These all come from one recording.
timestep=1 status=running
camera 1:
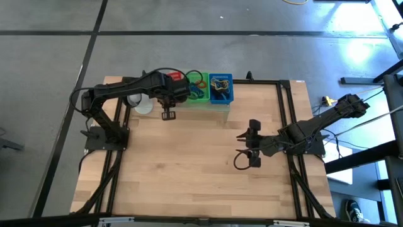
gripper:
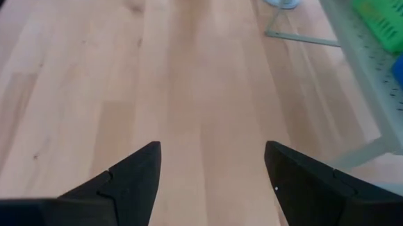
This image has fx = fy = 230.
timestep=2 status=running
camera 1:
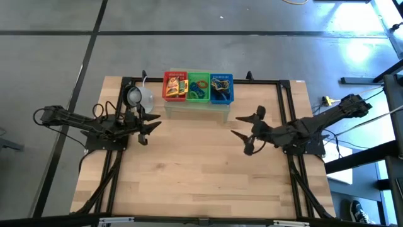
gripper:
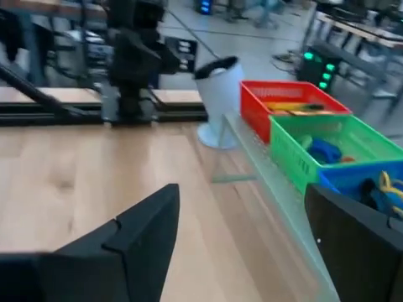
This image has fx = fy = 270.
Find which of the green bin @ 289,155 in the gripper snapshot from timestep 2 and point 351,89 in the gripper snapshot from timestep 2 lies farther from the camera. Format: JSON {"answer": "point 351,89 in the gripper snapshot from timestep 2"}
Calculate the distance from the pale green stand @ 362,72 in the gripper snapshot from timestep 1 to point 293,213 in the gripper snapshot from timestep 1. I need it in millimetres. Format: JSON {"answer_mm": 206}
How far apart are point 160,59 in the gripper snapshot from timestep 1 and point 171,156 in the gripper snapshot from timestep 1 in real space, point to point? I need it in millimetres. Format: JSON {"answer_mm": 172}
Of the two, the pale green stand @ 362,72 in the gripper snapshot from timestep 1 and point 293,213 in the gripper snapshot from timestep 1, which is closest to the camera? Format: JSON {"answer": "point 293,213 in the gripper snapshot from timestep 1"}
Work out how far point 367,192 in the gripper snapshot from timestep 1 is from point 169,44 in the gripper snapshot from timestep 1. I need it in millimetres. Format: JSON {"answer_mm": 384}
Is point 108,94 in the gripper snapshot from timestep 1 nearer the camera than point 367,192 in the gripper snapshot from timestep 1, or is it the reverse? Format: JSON {"answer": "point 367,192 in the gripper snapshot from timestep 1"}
